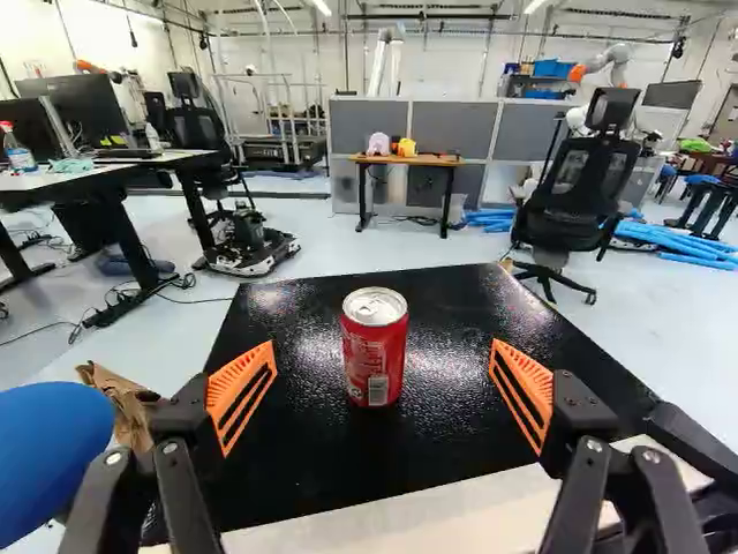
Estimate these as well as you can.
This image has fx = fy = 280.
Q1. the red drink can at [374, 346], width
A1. Approximately 55 millimeters

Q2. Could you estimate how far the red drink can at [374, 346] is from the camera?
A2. Approximately 220 millimeters

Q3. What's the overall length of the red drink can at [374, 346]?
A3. Approximately 114 millimeters

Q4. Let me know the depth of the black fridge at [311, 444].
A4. Approximately 237 millimeters

